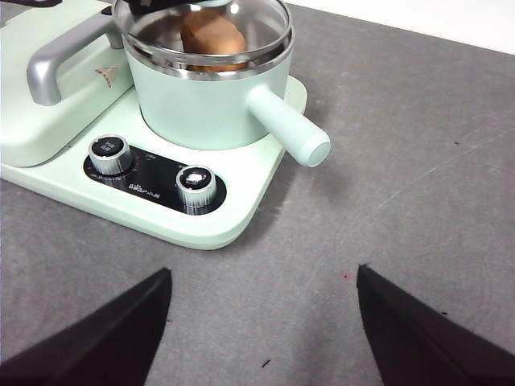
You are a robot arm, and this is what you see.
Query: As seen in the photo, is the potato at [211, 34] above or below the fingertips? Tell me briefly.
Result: In the photo, the potato at [211, 34] is above the fingertips.
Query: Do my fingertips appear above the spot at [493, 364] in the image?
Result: Yes.
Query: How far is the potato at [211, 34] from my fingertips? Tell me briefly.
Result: Measured from the fingertips, the potato at [211, 34] is 283 millimetres away.
